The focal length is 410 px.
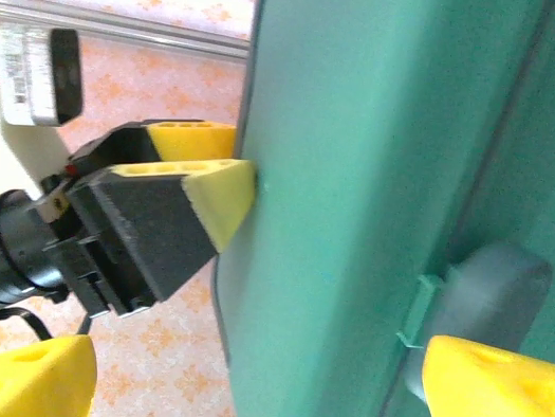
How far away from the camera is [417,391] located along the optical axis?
11.9 centimetres

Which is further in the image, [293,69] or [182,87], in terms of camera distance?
[182,87]

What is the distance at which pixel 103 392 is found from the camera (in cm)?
63.2

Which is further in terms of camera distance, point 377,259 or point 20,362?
point 377,259

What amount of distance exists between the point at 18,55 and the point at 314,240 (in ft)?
0.482

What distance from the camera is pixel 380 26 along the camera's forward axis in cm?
10.0

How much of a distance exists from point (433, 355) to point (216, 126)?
0.196m

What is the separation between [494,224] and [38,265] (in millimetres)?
200

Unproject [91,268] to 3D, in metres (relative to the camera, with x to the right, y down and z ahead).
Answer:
(-0.082, 0.026, 0.179)

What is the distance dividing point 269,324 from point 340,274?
56mm

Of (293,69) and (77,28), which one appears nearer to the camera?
(293,69)

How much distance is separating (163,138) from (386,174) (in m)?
0.179

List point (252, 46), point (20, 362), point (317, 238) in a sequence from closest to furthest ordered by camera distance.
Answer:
point (20, 362) < point (317, 238) < point (252, 46)

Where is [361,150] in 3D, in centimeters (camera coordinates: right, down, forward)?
(2.1, -1.5, 10.5)

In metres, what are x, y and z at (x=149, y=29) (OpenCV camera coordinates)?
(-0.237, -0.331, 0.744)

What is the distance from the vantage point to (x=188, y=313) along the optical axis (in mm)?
699

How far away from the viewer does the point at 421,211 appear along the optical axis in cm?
10.4

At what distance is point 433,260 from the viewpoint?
0.109 meters

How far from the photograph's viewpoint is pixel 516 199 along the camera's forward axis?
0.111 metres

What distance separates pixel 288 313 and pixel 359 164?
0.062 meters

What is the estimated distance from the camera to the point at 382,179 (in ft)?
0.334

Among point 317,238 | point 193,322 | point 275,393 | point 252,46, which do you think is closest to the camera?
point 317,238

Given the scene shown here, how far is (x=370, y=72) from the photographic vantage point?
10.2cm
